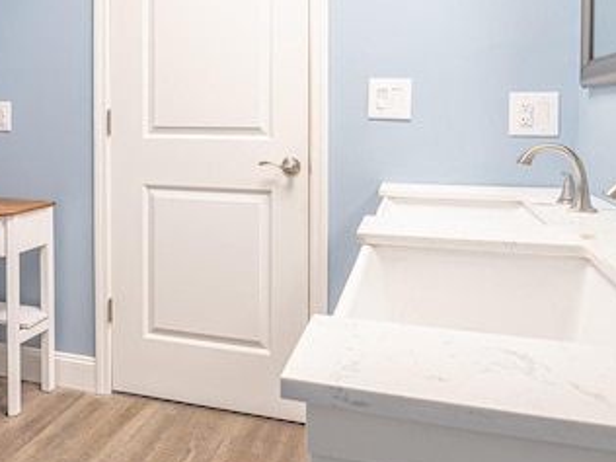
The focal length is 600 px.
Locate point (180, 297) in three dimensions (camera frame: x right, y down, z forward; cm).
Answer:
(-49, 24, 224)

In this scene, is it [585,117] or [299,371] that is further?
[585,117]

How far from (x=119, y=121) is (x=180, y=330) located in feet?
2.70

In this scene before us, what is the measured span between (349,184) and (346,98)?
0.29 meters

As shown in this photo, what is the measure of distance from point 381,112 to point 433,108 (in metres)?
0.16

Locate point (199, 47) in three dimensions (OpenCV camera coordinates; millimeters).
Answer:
(-391, -667, 2072)

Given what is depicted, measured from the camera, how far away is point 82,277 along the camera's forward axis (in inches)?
90.3

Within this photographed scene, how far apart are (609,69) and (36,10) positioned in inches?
76.5

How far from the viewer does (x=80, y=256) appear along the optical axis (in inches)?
89.9

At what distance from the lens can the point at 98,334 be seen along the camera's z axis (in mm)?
2297

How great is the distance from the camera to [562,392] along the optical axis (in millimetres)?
604

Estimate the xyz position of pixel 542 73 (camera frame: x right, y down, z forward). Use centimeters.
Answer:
(70, -50, 196)

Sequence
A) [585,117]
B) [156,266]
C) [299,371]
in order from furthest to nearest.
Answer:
[156,266], [585,117], [299,371]

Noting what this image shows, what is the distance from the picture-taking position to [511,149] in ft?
6.57

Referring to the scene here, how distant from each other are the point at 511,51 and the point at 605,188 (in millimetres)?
528

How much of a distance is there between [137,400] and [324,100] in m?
1.33

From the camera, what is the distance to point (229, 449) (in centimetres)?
204

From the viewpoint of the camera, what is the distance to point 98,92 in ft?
7.04

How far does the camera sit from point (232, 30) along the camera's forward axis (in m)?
2.04

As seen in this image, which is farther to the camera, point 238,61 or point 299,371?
point 238,61

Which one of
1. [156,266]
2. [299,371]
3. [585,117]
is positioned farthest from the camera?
[156,266]

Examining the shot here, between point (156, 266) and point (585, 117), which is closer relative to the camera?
point (585, 117)

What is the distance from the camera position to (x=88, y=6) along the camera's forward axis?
2.11 metres
